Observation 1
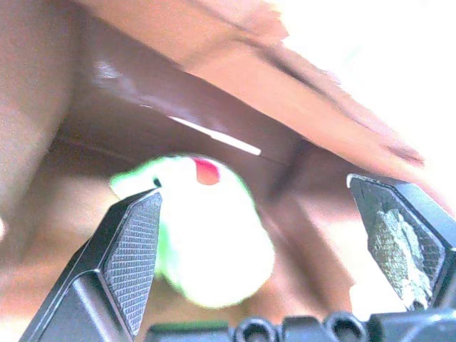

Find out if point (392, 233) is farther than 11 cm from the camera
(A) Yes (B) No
(B)
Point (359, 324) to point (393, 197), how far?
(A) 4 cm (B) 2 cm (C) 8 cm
(A)
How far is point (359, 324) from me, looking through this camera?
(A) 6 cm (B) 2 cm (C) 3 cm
(A)
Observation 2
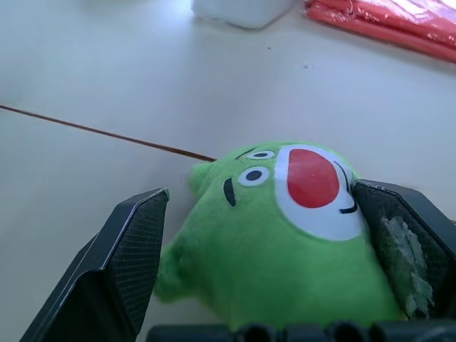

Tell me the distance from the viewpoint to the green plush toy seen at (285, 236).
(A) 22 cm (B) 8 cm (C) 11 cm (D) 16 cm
(B)
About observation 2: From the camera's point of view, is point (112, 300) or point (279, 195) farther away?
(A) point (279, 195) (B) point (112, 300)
(A)
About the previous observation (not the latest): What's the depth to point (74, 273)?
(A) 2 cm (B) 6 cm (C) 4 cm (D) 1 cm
(B)
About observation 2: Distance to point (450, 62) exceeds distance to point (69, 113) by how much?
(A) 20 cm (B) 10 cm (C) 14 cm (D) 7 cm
(D)
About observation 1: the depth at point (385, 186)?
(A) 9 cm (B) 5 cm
(A)
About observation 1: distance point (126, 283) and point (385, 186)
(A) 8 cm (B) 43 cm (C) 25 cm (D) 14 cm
(A)
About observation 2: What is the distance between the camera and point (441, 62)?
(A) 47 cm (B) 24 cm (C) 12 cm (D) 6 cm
(B)
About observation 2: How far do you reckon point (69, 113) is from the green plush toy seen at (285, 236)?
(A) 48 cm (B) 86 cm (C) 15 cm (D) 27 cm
(C)
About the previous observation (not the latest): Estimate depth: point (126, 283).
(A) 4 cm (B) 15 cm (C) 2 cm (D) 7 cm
(D)
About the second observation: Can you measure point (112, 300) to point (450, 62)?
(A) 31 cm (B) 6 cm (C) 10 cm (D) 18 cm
(A)
